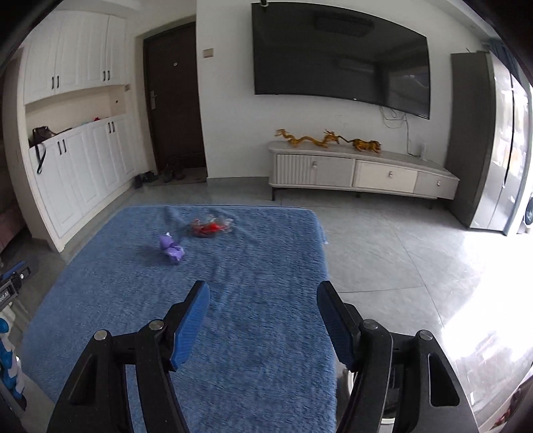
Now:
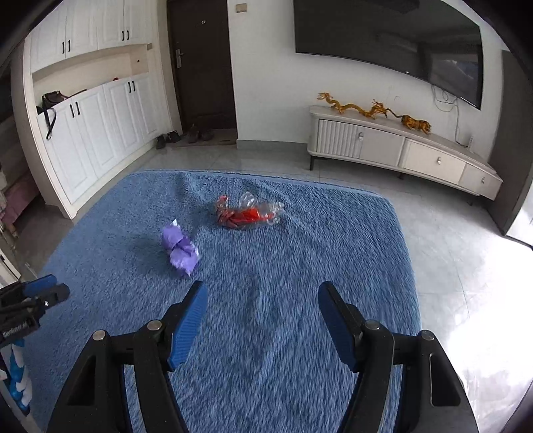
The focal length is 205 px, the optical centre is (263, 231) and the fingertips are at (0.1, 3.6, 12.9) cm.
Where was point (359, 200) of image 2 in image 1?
[288, 214]
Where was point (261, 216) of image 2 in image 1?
[219, 227]
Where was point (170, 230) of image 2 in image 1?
[165, 237]
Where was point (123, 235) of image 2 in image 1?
[129, 247]
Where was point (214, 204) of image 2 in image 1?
[191, 224]
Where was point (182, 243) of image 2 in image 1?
[174, 244]
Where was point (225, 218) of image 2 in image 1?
[198, 231]
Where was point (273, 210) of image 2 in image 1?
[226, 223]
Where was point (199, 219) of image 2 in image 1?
[182, 234]
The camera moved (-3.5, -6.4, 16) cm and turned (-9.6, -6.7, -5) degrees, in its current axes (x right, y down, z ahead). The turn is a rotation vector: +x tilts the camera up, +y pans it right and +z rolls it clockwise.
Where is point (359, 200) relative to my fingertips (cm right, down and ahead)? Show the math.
Match in image 1: (288, 214)
Lens distortion: too large to triangulate
Depth by eye ~ 30.6 cm
Right of the camera ~ 15.7 cm
Down from the camera ~ -5.1 cm
From the fingertips = (right, down, depth) - fingertips = (15.7, -5.1, 30.6) - (0.1, 3.6, 12.9) = (15.6, -8.7, 17.7) cm
Would the fingertips close on that exact spot? no
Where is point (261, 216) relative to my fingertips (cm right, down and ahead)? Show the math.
Match in image 1: (219, 227)
Lens distortion: small
With the camera's turn undone = (219, 227) rotated by (9.6, 6.7, 5) degrees = (245, 190)
Parallax in y = 190 - 216 = -26 px
Pixels from centre = 190 - 231 = -41 px
Depth = (focal length * move down - pixels from centre * move ahead) / parallax = (205 * (-6.4) - (-41) * 16) / (-26) = (-1312 - (-656)) / (-26) = -656 / (-26) = 25.2 cm
Right of the camera = (x - centre x) * depth / focal length = (261 - 263) * 25.2 / 205 = -0.2 cm
Down from the camera = (y - centre y) * depth / focal length = (216 - 231) * 25.2 / 205 = -1.8 cm
From the fingertips = (right, down, depth) - fingertips = (-0.2, -1.8, 25.2) - (0.1, 3.6, 12.9) = (-0.3, -5.4, 12.3) cm
Would the fingertips close on that exact spot? no
